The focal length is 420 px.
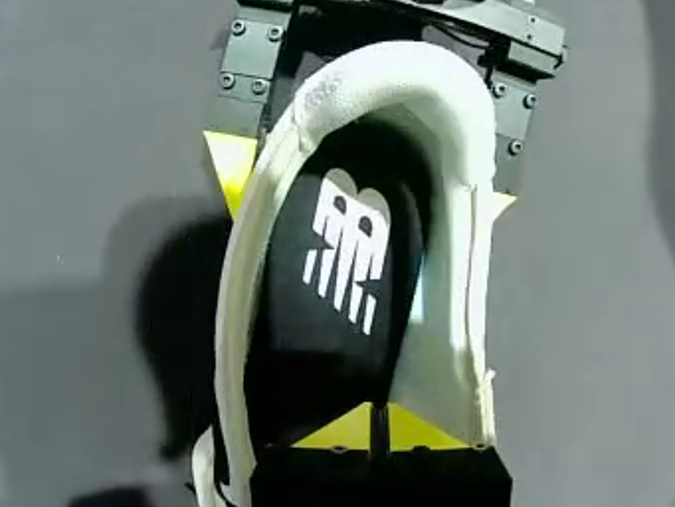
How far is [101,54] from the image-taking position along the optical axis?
0.178m

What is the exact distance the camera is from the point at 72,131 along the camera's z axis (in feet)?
0.583

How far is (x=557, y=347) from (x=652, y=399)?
119mm

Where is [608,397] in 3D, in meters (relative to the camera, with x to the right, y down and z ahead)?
(0.179, 0.099, 0.228)

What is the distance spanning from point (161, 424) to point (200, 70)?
176 mm

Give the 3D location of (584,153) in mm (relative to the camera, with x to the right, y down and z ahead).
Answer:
(150, -63, 220)

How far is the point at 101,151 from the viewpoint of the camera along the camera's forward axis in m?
0.181

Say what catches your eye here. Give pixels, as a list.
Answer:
- black insole (343, 258)

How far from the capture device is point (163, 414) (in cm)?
18.7

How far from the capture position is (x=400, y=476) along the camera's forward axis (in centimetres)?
8.1

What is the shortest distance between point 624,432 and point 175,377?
297mm

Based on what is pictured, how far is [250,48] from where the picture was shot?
13.7 cm

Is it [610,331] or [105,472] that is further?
[610,331]

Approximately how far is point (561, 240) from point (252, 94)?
185mm

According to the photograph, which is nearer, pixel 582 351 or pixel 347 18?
pixel 347 18

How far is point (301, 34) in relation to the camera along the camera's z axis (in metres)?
0.195

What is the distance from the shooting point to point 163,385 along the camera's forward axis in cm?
18.7

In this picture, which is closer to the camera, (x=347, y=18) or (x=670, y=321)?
(x=347, y=18)
